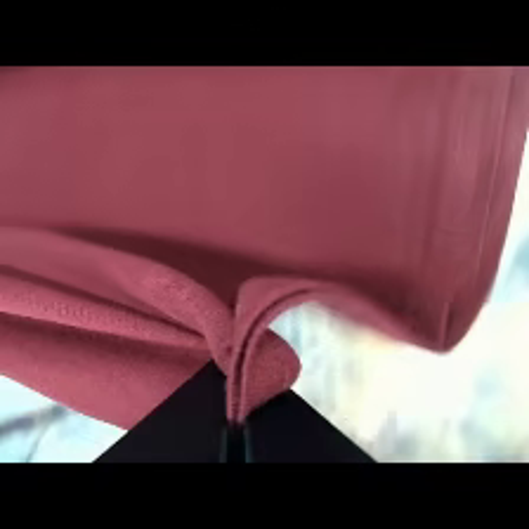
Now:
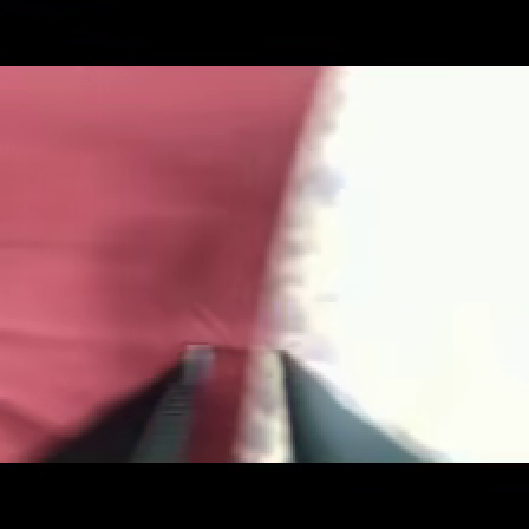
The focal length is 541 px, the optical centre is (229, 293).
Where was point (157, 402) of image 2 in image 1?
on the gripper
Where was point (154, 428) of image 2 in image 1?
on the gripper
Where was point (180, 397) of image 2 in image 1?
on the gripper
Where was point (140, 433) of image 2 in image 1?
on the gripper
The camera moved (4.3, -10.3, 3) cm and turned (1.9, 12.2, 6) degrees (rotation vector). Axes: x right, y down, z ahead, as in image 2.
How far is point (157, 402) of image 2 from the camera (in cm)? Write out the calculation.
Match in image 1: it moves with the camera, so can't triangulate
Estimated depth: about 15.3 cm
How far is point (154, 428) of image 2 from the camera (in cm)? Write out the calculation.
Match in image 1: it moves with the camera, so can't triangulate
Estimated depth: about 13.7 cm
